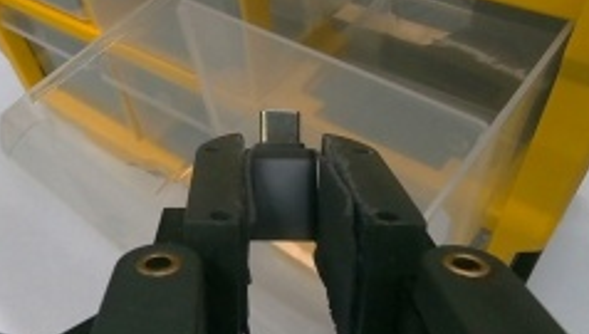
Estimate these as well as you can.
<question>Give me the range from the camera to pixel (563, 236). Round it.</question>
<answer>Approximately 34 cm.</answer>
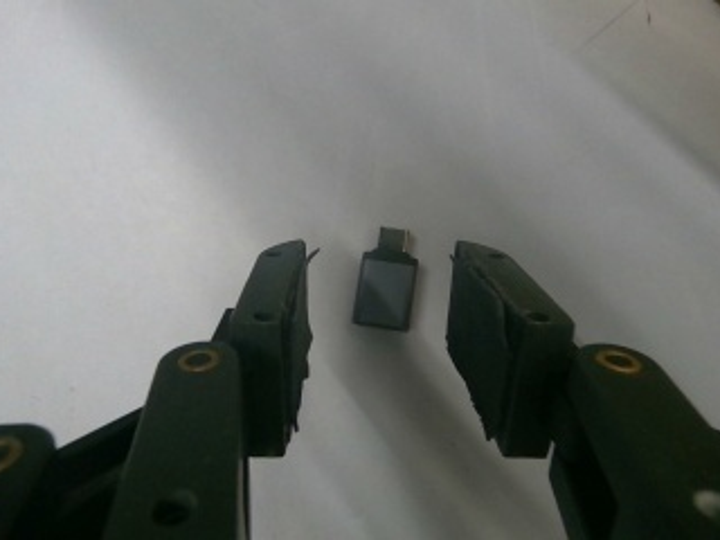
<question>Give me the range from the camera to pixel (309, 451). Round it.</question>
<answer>Approximately 12 cm.</answer>
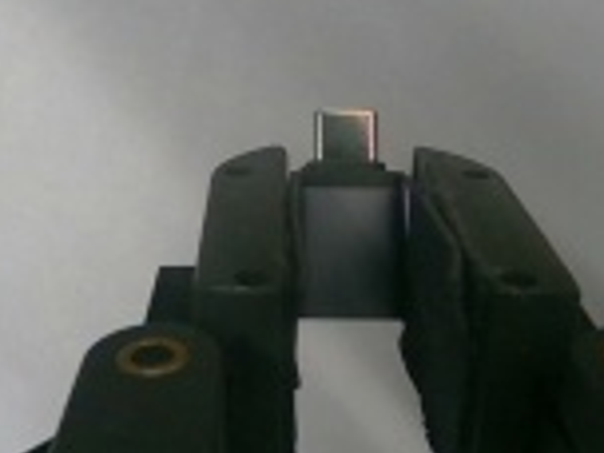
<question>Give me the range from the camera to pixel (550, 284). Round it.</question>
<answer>Approximately 8 cm.</answer>
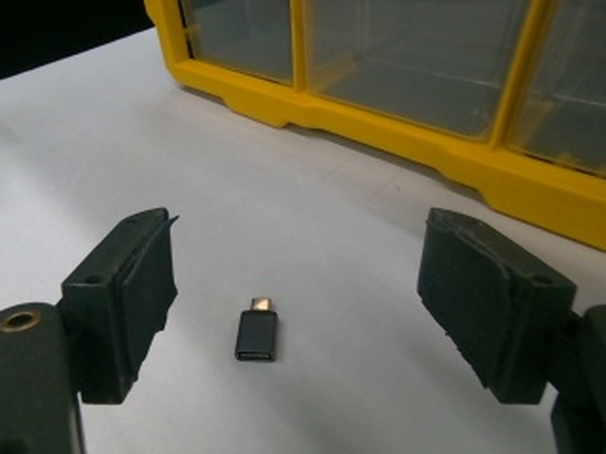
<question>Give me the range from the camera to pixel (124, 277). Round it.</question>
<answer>Approximately 7 cm.</answer>
